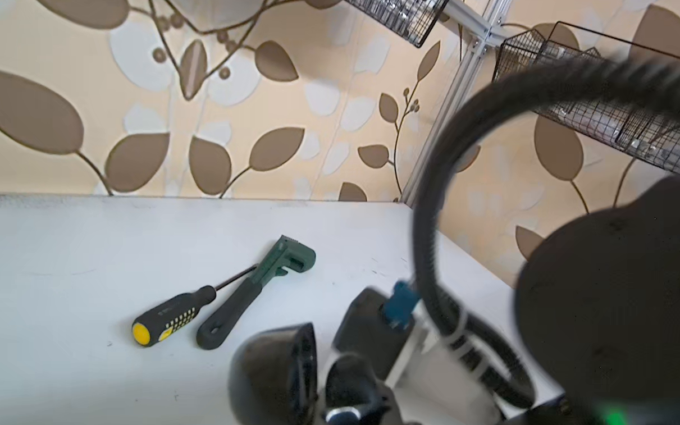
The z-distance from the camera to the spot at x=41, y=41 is 43 cm.
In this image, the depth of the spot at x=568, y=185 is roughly 74 cm.
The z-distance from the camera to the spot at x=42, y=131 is 47 cm.
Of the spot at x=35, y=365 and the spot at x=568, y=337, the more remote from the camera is the spot at x=35, y=365.
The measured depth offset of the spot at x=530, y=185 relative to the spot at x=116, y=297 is 42 cm.
